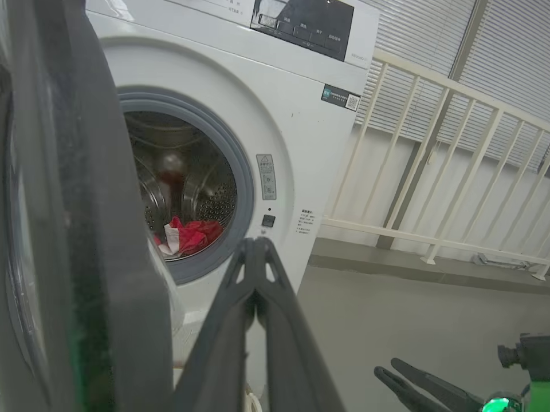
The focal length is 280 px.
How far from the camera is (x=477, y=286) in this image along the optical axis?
1742 millimetres

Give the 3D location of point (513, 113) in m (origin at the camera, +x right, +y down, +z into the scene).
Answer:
(1.279, -0.498, 1.558)

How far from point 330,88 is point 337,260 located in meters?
1.19

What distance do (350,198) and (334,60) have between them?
49.54 inches

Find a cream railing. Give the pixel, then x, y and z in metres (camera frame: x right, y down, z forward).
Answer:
[462,142], at (1.052, -0.354, 1.636)

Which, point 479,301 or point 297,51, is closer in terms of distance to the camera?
point 297,51

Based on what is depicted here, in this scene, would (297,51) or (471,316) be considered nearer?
(297,51)

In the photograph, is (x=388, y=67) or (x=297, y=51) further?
(x=388, y=67)

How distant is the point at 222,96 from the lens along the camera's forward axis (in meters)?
0.41

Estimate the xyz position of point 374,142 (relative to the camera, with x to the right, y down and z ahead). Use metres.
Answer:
(0.537, -0.343, 1.567)

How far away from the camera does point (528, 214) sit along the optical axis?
1.87 m

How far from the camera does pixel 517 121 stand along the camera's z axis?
1.62 meters

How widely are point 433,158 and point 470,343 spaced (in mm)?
985

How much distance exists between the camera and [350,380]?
0.79 m

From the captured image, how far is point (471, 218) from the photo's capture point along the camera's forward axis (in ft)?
5.89

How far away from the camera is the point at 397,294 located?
139.4cm

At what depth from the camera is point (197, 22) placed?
371 mm

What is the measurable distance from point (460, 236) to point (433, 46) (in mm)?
1134
